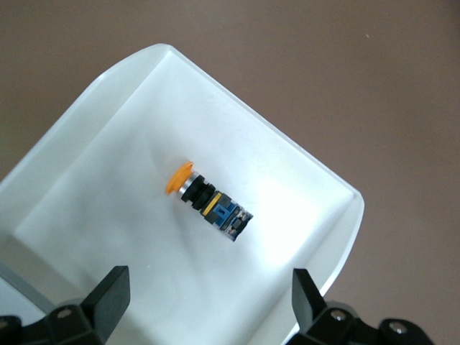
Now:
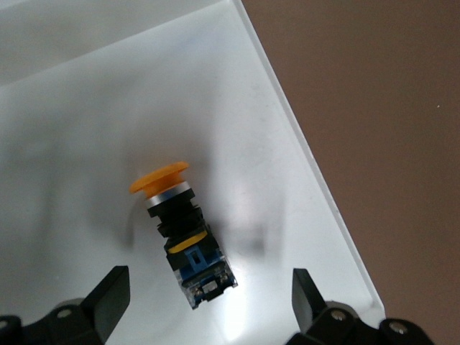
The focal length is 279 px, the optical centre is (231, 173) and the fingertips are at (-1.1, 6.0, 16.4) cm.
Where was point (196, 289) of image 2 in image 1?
[230, 229]
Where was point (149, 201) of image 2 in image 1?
[179, 193]
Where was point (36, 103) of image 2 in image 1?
[86, 173]
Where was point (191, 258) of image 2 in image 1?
[218, 212]
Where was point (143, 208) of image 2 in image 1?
[179, 199]
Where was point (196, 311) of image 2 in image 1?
[236, 242]
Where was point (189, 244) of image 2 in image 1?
[213, 204]
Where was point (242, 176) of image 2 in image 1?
[230, 154]
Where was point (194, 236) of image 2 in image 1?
[213, 198]
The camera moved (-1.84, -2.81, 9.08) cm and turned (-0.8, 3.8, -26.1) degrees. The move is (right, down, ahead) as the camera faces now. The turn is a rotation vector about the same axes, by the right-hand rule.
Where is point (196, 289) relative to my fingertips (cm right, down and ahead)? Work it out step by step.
Match in image 1: (230, 229)
Lens distortion: small
Corrected for the turn = (230, 229) rotated by (0.8, -3.8, 26.1) degrees = (188, 215)
Disparity in y = 215 - 289 = -74 px
Pixels from centre = 215 - 173 = 42 px
Depth = (focal length * move down - pixels from centre * move ahead) / disparity = (279 * (-2.81) - 42 * 9.08) / (-74) = (-783.99 - 381.36) / (-74) = -1165.35 / (-74) = 15.7 cm
Right of the camera = (x - centre x) * depth / focal length = (196 - 231) * 15.7 / 279 = -2.0 cm
Down from the camera = (y - centre y) * depth / focal length = (289 - 173) * 15.7 / 279 = 6.5 cm
Offset = (right, down, depth) - fingertips = (-2.0, 6.5, 15.7) - (-1.1, 6.0, 16.4) = (-0.9, 0.5, -0.7) cm
Between the fingers? yes
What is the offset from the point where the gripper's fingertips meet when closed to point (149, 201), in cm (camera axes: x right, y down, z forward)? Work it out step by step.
Match in image 1: (179, 193)
Lens distortion: small
Corrected for the turn = (179, 193) rotated by (0.8, -3.8, 26.1) degrees = (158, 160)
Disparity in y = 160 - 201 = -41 px
Pixels from centre = 160 - 173 = -13 px
Depth = (focal length * move down - pixels from centre * move ahead) / disparity = (279 * (-2.81) - (-13) * 9.08) / (-41) = (-783.99 - (-118.04)) / (-41) = -665.95 / (-41) = 16.2 cm
Right of the camera = (x - centre x) * depth / focal length = (149 - 231) * 16.2 / 279 = -4.8 cm
Down from the camera = (y - centre y) * depth / focal length = (201 - 173) * 16.2 / 279 = 1.6 cm
Offset = (right, down, depth) - fingertips = (-4.8, 1.6, 16.2) - (-1.1, 6.0, 16.4) = (-3.7, -4.4, -0.2) cm
Between the fingers? no
